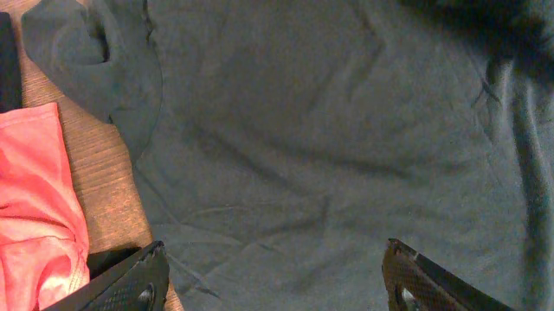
How deep is the black cloth at pixel (333, 123) relative to the fingertips, in the gripper's pointing direction? (in millimeters)
198 mm forward.
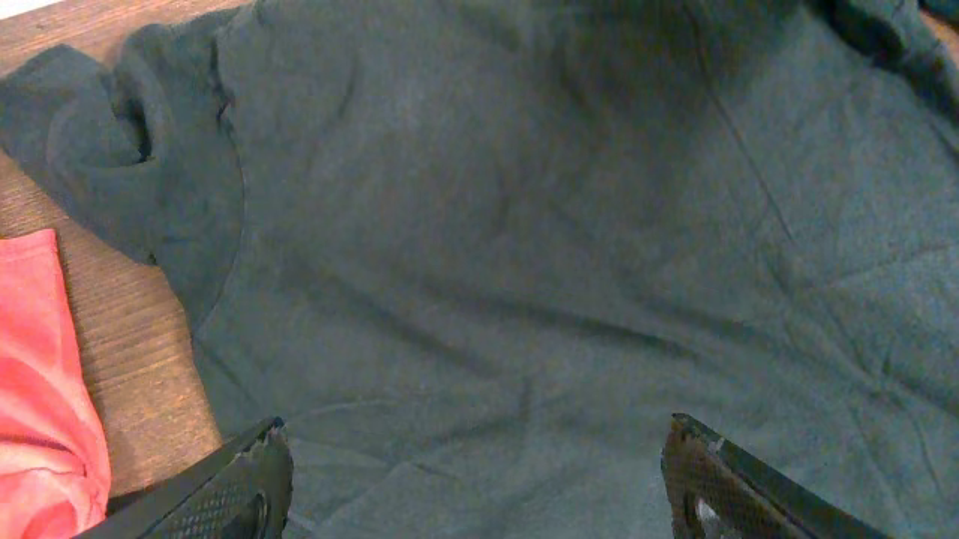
How deep is the black garment at pixel (528, 223) relative to the fingertips, in the gripper's pointing direction? (in millimeters)
212 mm forward.
